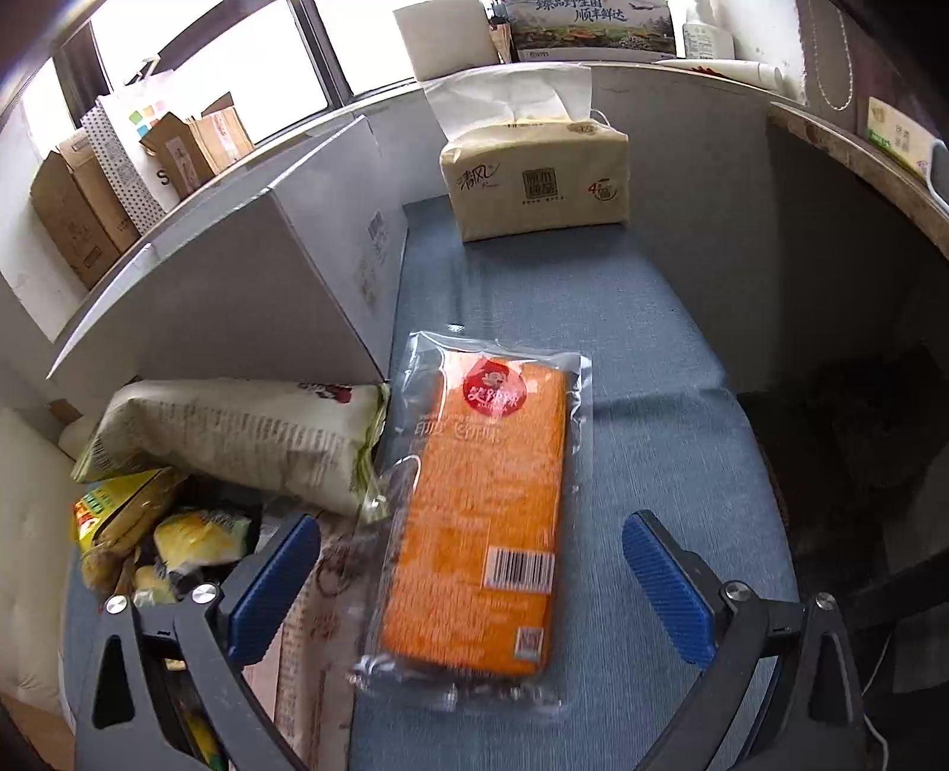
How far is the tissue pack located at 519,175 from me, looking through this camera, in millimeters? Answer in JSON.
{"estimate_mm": 214}
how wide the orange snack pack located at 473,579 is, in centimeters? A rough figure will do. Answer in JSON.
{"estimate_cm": 5}
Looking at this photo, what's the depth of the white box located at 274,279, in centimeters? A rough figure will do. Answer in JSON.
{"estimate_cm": 13}
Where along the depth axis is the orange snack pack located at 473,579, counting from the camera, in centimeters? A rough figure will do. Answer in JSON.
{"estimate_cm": 11}
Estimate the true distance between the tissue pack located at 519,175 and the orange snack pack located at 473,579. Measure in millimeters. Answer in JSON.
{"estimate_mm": 244}
